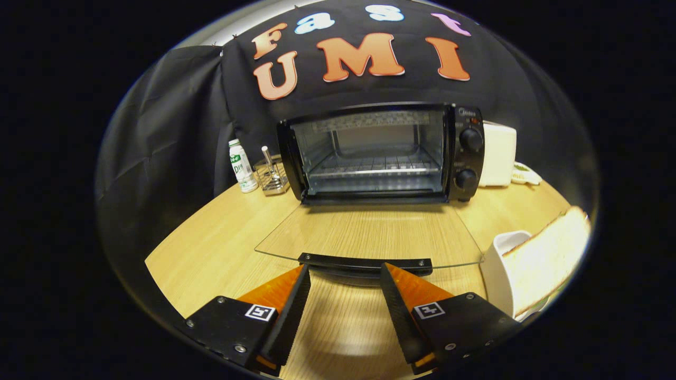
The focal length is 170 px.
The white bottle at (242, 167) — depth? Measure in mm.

It's about 438 mm away.

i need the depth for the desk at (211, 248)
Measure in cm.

Somewhere near 26.1 cm.

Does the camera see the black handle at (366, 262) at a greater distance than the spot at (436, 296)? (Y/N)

Y.

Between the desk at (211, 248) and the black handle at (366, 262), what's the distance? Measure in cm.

Close to 31.5 cm.

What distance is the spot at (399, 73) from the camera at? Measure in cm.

Somewhere near 48.8 cm.

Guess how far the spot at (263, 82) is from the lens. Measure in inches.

I'd estimate 24.5 in.

